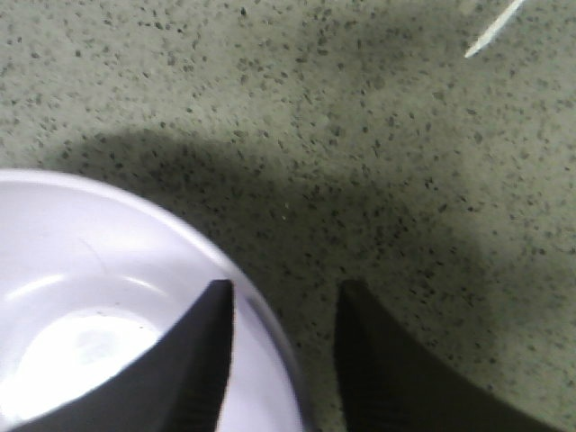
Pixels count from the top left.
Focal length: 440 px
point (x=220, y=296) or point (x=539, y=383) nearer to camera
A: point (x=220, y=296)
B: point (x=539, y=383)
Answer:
A
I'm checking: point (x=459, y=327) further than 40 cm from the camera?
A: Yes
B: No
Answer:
B
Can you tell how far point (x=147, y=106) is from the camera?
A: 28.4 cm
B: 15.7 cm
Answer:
B
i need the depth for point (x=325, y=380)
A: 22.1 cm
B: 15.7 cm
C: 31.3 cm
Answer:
B
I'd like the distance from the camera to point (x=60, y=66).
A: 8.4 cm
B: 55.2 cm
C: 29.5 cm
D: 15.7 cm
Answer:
D
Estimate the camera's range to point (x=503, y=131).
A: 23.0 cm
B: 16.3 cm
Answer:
B
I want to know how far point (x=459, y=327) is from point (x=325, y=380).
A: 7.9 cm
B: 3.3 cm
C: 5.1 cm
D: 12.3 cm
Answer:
C
